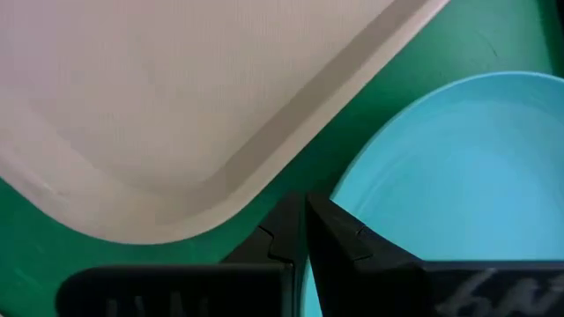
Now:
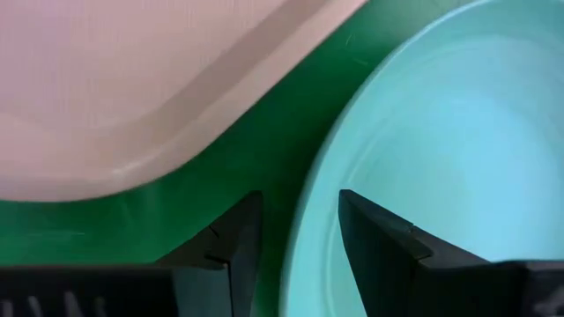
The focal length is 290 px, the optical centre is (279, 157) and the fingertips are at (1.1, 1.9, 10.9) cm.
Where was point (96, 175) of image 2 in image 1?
[191, 218]
